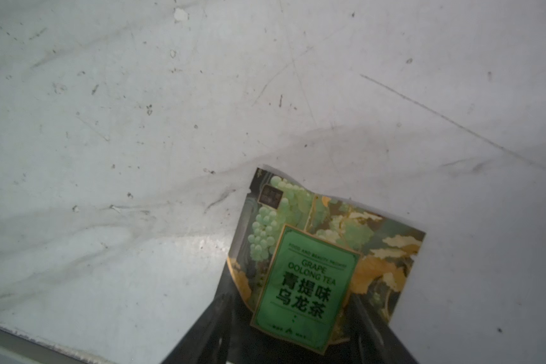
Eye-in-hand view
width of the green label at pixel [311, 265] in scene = 3.4 cm
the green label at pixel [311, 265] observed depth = 9.4 cm
